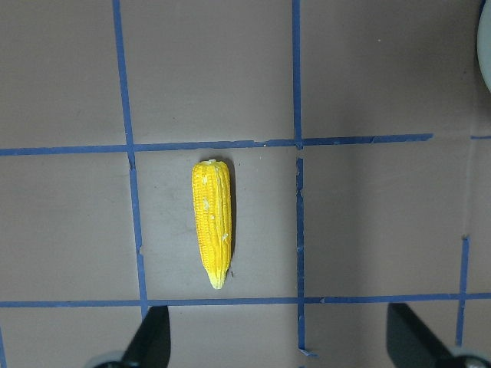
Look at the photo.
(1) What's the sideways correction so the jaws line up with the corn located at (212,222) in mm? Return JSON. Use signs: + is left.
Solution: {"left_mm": 61}
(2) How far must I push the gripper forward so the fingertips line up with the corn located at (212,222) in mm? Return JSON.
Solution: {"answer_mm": 311}
